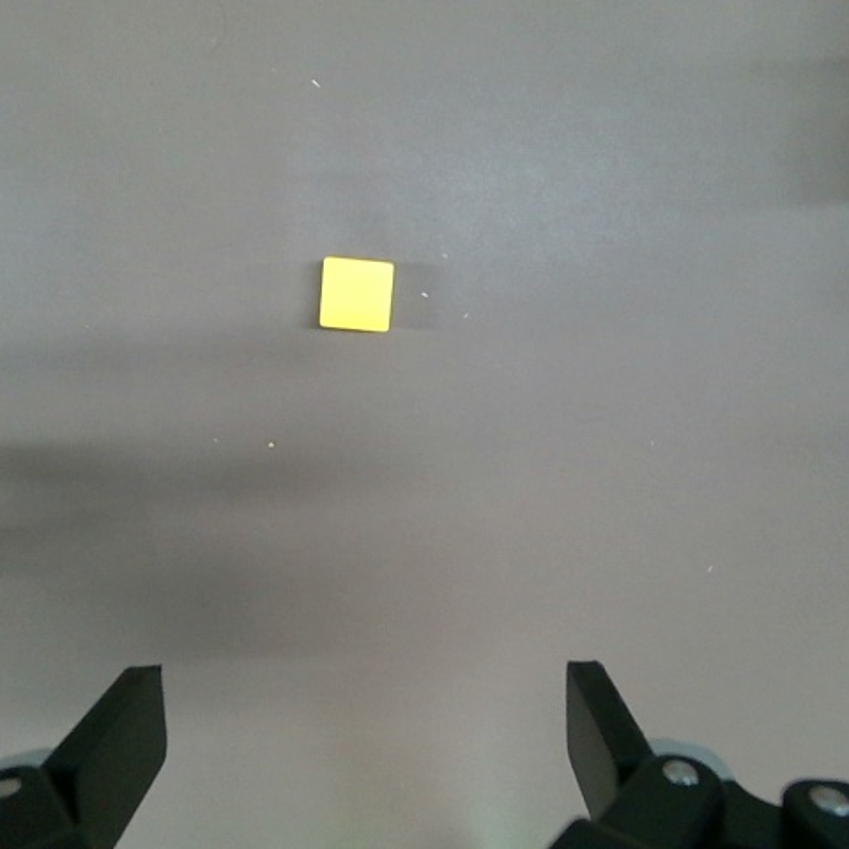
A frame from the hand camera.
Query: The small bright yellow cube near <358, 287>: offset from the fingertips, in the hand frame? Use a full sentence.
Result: Getting the fingertips onto the small bright yellow cube near <358, 287> requires moving 2.3 centimetres to the left, 12.0 centimetres up and 33.5 centimetres forward.
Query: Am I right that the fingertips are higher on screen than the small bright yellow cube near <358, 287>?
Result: No.
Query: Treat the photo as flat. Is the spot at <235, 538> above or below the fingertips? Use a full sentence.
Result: The spot at <235, 538> appears above the fingertips in the photo.
